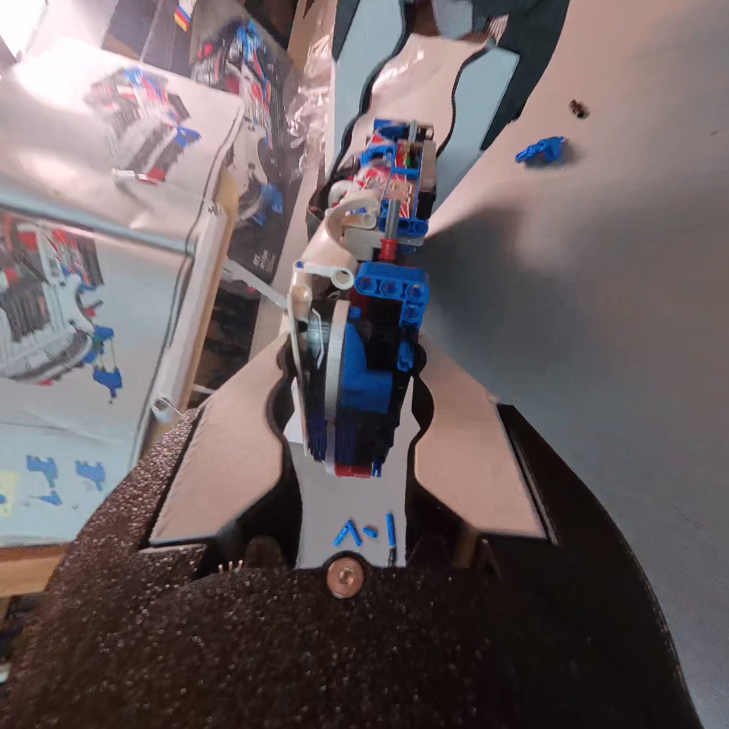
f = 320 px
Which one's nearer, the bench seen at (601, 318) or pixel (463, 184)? the bench seen at (601, 318)
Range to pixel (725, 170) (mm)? 175 mm
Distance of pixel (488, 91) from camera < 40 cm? yes
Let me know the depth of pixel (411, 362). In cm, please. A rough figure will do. 11 cm
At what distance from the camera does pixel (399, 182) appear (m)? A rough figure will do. 0.17 m
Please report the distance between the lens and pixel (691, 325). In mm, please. 168 mm
